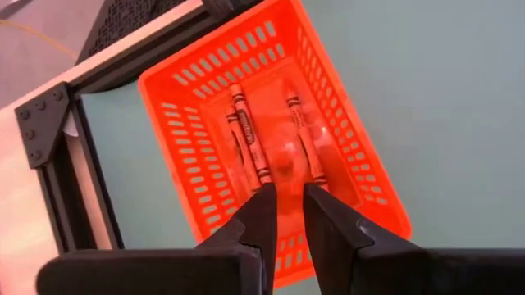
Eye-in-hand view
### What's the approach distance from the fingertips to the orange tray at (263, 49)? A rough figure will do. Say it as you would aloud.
five inches

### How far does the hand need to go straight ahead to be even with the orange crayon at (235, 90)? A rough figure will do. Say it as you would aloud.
five inches

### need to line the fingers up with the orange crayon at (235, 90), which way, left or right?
left

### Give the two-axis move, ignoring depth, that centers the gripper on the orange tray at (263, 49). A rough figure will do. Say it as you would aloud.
left by zero inches, then up by two inches

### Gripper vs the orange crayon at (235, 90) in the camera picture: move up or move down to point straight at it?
up

